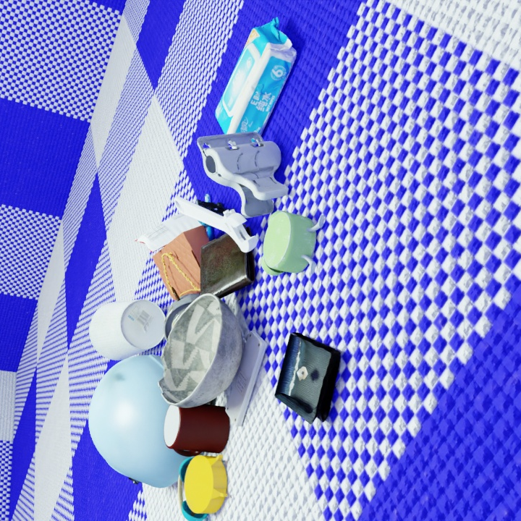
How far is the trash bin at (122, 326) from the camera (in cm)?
144.5
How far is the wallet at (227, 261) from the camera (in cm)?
108.2
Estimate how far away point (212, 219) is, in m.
1.100
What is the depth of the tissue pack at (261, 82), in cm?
112.3
